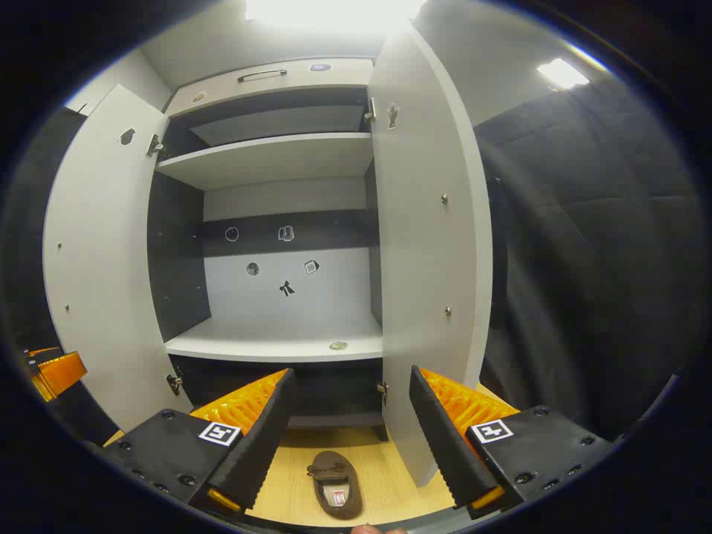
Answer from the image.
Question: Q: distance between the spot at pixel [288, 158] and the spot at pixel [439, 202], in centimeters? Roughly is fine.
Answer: Somewhere around 44 cm.

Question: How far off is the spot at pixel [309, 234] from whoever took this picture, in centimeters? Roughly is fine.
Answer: Somewhere near 66 cm.

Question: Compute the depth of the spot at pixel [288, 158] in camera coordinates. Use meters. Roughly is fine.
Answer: About 0.47 m.

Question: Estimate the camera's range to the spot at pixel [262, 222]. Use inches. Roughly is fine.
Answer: Its depth is about 25 in.

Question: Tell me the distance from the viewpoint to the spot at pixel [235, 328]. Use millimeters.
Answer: Roughly 529 mm from the viewpoint.

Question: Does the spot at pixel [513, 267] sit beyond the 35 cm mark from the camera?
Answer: yes

